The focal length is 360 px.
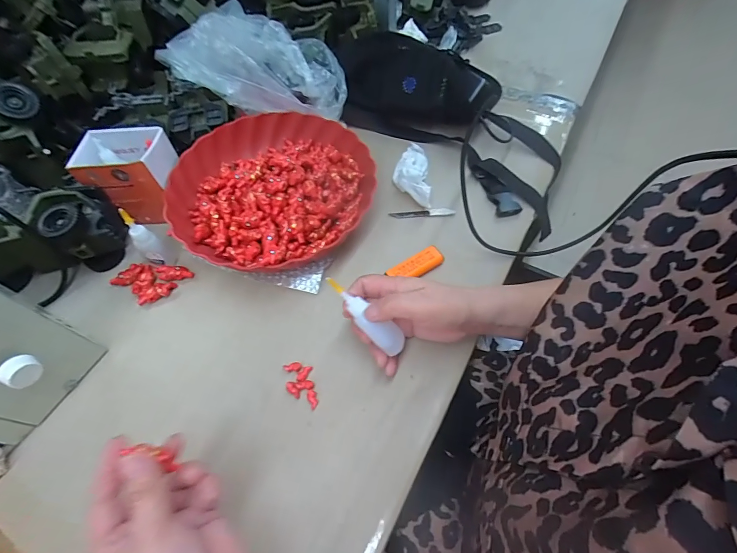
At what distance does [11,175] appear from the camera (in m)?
0.471

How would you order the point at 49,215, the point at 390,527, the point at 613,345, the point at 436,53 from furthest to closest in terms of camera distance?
the point at 436,53 > the point at 49,215 > the point at 390,527 > the point at 613,345

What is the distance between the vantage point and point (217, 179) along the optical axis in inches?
17.99

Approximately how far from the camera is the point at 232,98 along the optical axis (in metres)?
0.465

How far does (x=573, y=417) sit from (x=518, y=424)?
0.153 feet

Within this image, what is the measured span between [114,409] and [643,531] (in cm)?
40.6

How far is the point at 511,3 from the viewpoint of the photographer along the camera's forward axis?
0.834 m

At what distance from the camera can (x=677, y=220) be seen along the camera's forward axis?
24.0 cm

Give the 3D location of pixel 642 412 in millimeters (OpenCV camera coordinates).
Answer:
(141, 70, 185)

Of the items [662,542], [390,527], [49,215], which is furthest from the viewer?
[49,215]

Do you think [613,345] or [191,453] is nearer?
[613,345]

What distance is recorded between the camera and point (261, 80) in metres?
0.452

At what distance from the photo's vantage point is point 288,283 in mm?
400

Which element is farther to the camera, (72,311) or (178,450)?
(72,311)

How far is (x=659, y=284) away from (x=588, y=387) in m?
0.084

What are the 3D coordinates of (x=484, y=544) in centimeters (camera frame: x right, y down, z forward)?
(7.5, 17.3, 23.1)

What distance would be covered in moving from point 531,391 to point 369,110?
0.454 meters

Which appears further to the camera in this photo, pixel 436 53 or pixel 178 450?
pixel 436 53

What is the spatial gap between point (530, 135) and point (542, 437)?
42.5 cm

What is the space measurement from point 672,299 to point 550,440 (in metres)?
0.115

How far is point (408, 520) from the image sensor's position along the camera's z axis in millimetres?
397

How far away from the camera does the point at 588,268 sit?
26.7cm

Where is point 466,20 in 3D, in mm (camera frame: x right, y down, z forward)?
(195, -513, 719)
